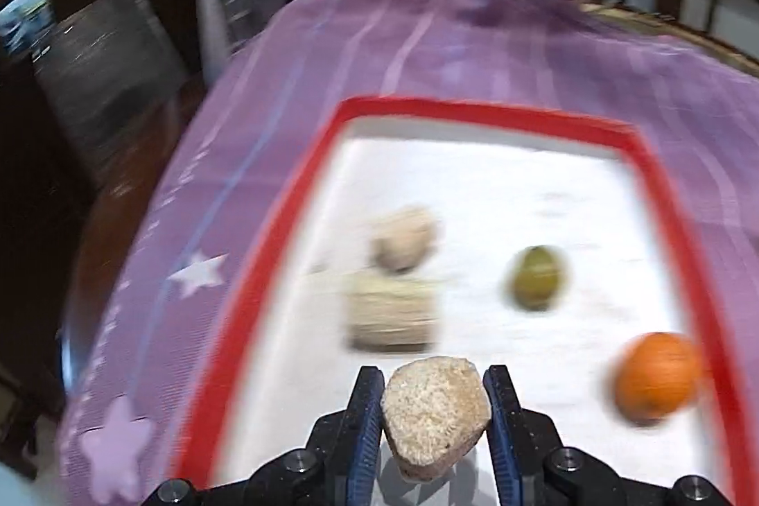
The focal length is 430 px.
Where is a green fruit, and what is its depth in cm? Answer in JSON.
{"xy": [537, 277], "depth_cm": 18.7}
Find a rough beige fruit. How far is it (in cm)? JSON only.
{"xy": [434, 417], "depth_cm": 9.7}
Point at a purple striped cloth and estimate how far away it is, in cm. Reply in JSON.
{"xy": [506, 59], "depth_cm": 34.8}
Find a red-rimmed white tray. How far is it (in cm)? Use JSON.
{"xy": [679, 232], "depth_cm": 20.3}
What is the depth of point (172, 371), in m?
0.17
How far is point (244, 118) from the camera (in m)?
0.29
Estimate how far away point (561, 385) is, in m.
0.17
